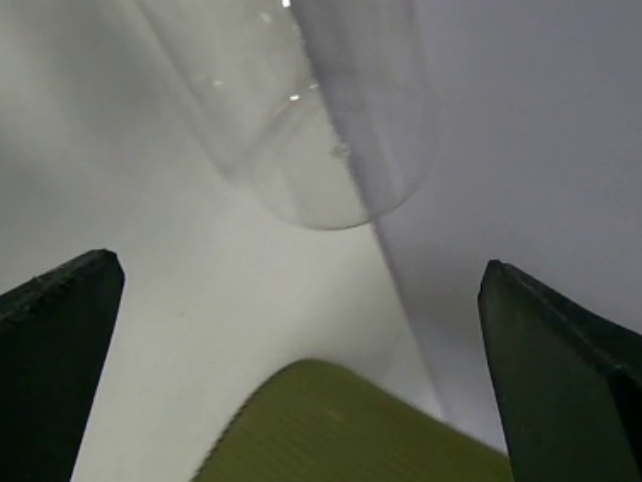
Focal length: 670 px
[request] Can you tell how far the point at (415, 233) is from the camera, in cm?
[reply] 34.4 cm.
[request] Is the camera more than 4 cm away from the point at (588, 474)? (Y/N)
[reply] Y.
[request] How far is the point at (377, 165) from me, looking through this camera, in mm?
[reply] 289 mm.
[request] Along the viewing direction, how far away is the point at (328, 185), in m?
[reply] 0.299 m.
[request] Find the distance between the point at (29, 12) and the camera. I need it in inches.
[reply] 6.4 in.
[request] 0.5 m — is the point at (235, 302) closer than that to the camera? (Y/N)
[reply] Y.
